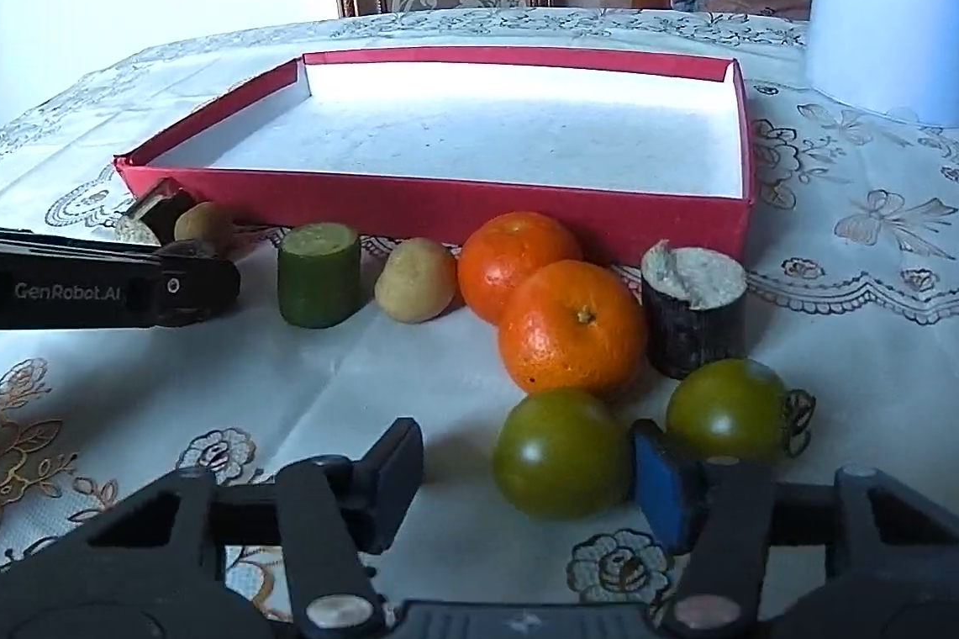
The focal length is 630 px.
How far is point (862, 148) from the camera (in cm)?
32.8
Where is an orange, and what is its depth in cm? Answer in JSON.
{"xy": [572, 329], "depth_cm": 17.0}
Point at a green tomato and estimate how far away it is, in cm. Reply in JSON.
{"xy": [563, 454], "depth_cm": 13.8}
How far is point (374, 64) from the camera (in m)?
0.426
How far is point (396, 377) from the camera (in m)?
0.199
